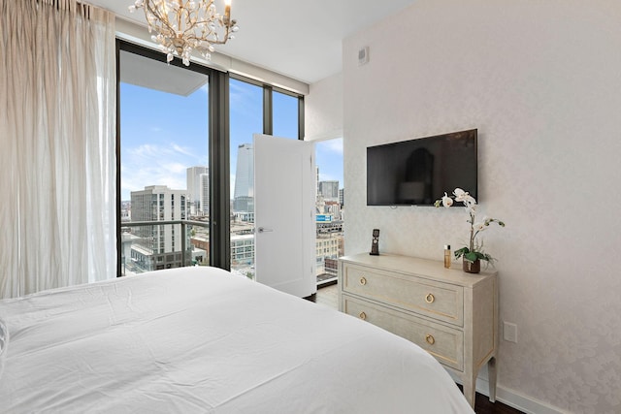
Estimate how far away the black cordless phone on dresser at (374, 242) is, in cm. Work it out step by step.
Opposite edges: (375, 228), (374, 255)
Real size ≈ 23.3 cm
Apparent size = √((375 − 374)² + (255 − 228)²) = 27 px
Focal length ≈ 300 px
Depth = focal length × real size / apparent size = 300 × 23.3 / 27 = 258.9 cm
